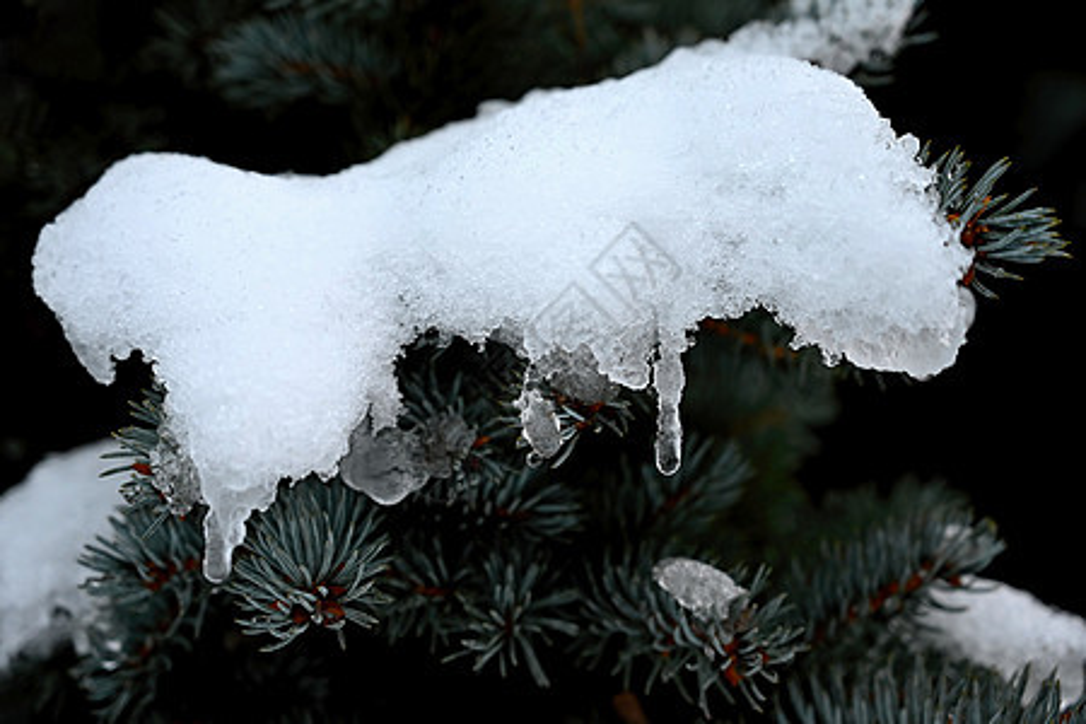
camera to the spruce branch at 686,638 distance pls
Use millimetres. A rough figure will do. Reply in plain English.

Approximately 394 mm.

Could you estimate how far the icicle at 669,409 is from the camera (millimetres)? A rough figure will do. Reply in plain English.

Around 350 mm.

depth from camera for the snow pile at 505,259
Use millimetres. A rough figure will do. Reply in plain English.

Approximately 348 mm.

What's the physical length of the icicle at 669,409 (millimetres)? A rough figure will do. Reply in plain English.

Best guess, 30 mm.

